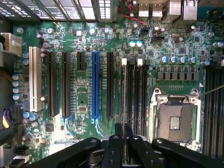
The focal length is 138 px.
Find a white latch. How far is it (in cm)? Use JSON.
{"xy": [124, 61], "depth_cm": 17.9}
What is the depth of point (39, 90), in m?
0.186
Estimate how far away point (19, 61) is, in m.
0.192
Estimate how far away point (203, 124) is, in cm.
20.3
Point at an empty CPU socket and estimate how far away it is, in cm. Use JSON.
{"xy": [175, 123], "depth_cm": 20.0}
